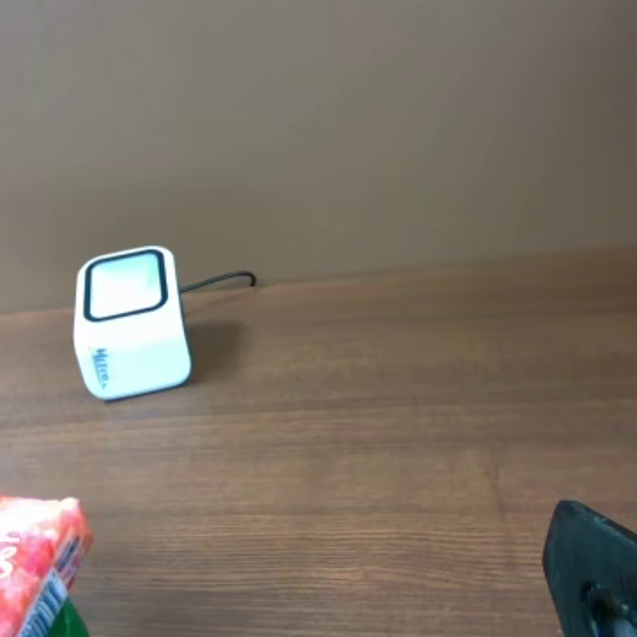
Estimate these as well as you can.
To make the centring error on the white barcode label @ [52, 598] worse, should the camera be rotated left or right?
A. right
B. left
A. right

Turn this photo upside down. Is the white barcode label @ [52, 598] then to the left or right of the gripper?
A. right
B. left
A. right

